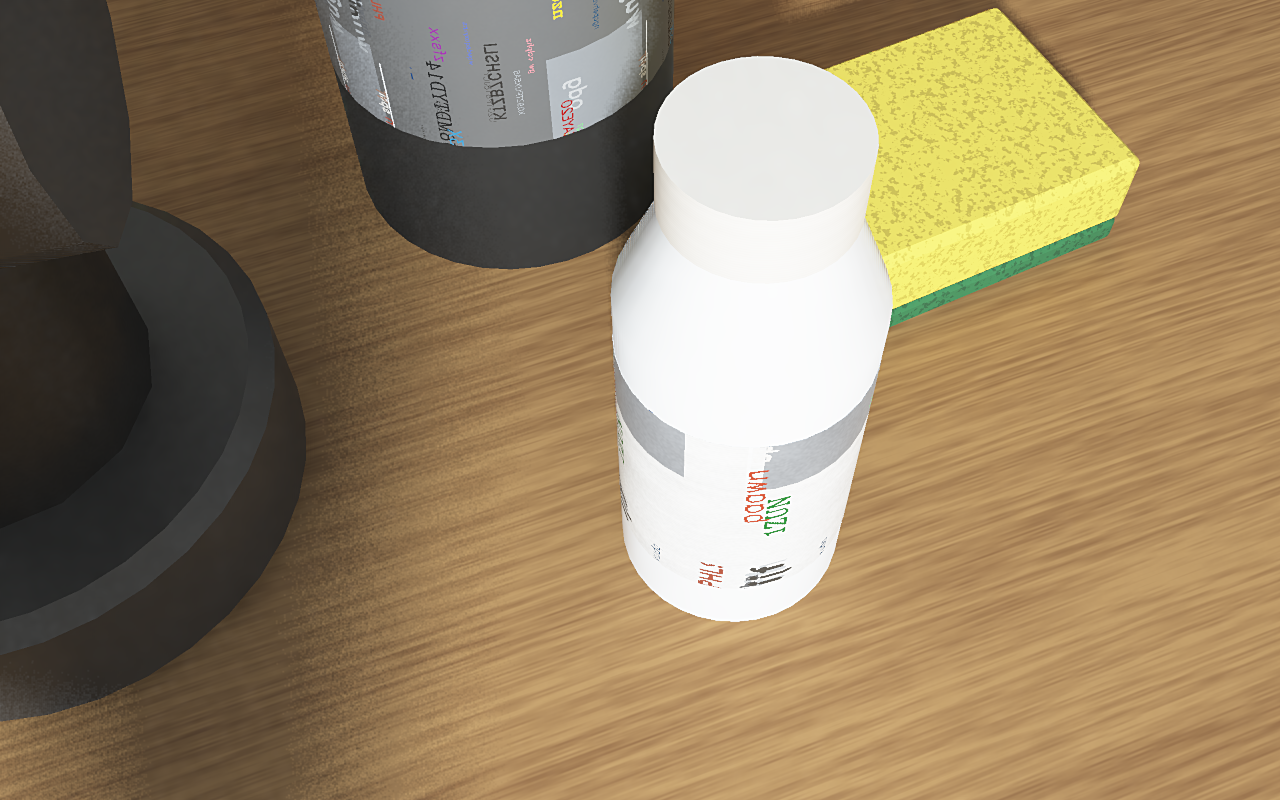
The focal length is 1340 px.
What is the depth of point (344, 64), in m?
0.28
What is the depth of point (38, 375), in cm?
21.5
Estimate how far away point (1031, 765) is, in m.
0.24
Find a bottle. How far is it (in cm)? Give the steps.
Position in the image: (747, 336)
Edge pixels: (611, 307), (879, 368)
Span in the image = sqrt((879 - 611)^2 + (368 - 307)^2) = 275 px
True span ≈ 4.2 cm
Depth = focal length * true span / span in the image = 1340 * 4.2 / 275 = 20.5 cm
